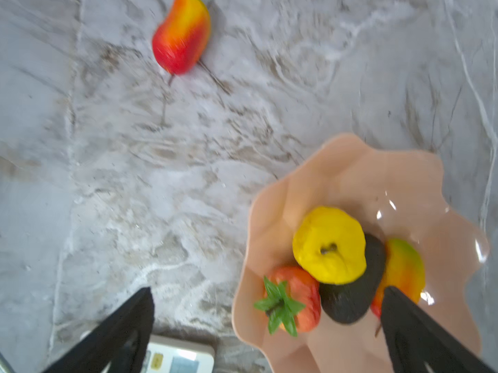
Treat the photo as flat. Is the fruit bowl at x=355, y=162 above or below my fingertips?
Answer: above
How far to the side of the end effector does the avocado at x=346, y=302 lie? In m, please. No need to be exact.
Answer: 0.08 to the right
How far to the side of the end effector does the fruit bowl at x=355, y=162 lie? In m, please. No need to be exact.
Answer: 0.09 to the right
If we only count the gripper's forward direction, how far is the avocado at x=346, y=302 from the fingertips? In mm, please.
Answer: 82
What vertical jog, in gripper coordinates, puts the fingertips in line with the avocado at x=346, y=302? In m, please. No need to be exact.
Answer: 0.12 down
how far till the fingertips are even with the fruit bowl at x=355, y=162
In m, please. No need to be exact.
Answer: 0.15
